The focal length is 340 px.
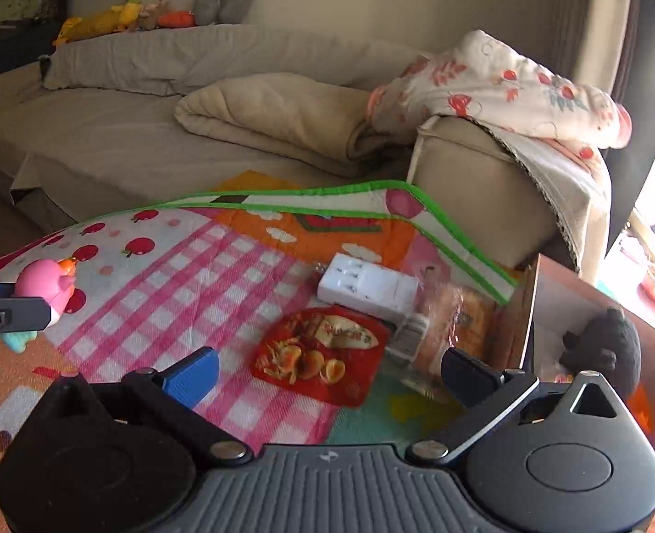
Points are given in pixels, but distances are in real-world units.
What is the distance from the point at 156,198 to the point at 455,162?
19.25 inches

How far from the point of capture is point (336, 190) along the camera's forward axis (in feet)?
1.320

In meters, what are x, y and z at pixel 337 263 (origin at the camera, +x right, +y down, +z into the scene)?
(0.008, -0.003, 0.285)

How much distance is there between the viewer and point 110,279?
244 millimetres

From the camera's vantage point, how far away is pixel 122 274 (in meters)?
0.250

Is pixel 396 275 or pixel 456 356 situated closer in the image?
pixel 456 356

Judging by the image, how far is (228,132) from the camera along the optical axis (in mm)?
660

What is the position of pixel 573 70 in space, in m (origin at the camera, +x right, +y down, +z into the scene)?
(0.496, -0.399, 0.472)

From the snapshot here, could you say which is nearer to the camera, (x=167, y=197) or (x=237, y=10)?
(x=167, y=197)

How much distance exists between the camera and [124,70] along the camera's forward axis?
1.129 m

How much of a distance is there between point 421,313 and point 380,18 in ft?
3.663

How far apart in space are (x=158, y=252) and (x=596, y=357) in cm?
36.7

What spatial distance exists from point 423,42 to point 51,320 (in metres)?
1.182

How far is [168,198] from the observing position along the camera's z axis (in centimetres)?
54.2

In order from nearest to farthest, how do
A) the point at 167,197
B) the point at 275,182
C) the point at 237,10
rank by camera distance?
the point at 275,182 → the point at 167,197 → the point at 237,10

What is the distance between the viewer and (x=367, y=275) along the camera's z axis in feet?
0.914

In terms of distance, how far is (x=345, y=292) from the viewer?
25.8cm

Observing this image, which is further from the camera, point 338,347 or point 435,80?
point 435,80

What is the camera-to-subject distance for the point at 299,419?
0.192 meters

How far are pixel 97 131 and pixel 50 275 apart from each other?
0.828 metres

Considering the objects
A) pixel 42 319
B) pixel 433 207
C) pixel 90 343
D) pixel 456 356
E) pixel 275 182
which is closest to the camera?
pixel 456 356

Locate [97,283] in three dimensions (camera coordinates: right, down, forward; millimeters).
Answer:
(-191, 13, 237)

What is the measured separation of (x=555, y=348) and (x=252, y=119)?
61.5 cm
